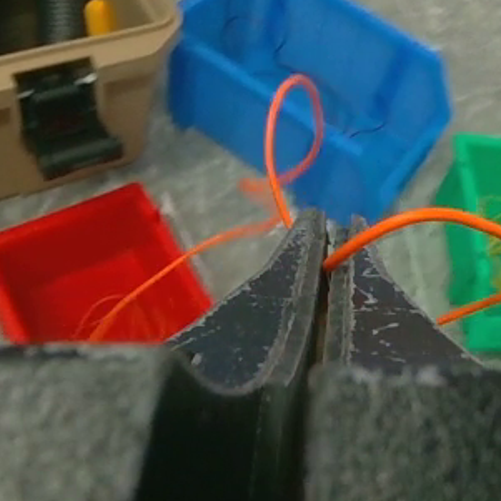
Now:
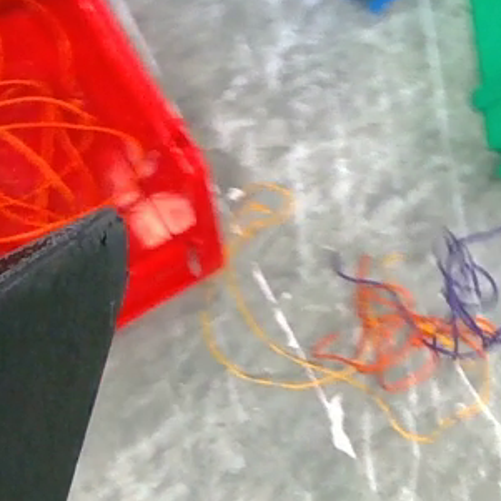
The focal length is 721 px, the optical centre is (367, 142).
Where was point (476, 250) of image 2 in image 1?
hidden
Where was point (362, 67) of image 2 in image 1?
hidden
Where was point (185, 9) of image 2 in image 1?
[233, 245]
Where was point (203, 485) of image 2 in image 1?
out of view
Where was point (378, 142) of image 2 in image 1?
hidden
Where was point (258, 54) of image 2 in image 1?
hidden
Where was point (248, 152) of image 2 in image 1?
hidden
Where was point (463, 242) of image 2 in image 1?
hidden
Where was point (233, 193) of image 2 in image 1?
hidden
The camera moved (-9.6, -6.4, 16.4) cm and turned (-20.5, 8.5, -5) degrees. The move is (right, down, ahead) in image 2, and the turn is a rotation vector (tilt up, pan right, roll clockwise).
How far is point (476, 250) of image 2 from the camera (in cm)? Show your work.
Match in image 1: hidden, so can't triangulate
Depth ≈ 44.3 cm
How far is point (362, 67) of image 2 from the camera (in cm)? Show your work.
Match in image 1: hidden, so can't triangulate
Depth ≈ 44.5 cm
